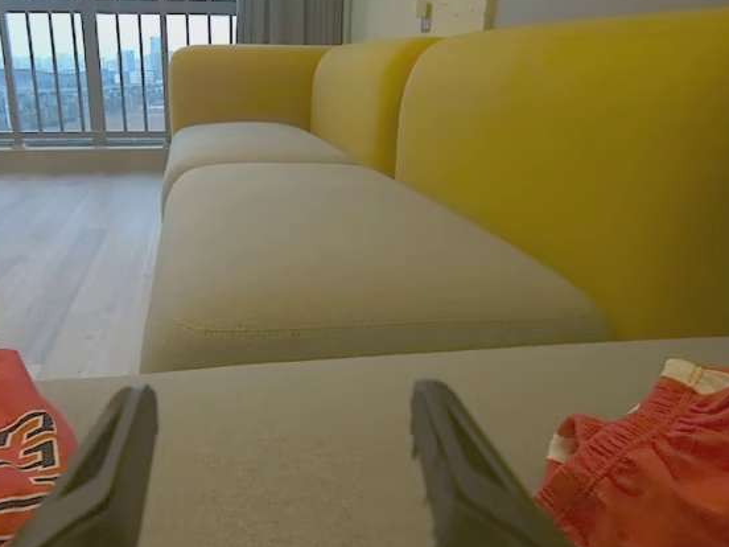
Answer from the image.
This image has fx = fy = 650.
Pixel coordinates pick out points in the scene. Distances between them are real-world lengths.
Distance (the point at <116, 247>, the point at <528, 406>)	205.3 centimetres
farthest of the point at <527, 140> and the point at <538, 426>	The point at <527, 140>
estimated depth of the point at <528, 406>	46.5 centimetres
farther item, the point at <225, 151> vs the point at <629, 272>	The point at <225, 151>
nearest pick (the point at <116, 247>, the point at <503, 179>)	The point at <503, 179>
the point at <225, 151> / the point at <527, 140> distance	113.1 centimetres
the point at <629, 272> → the point at <503, 179> length	38.5 centimetres
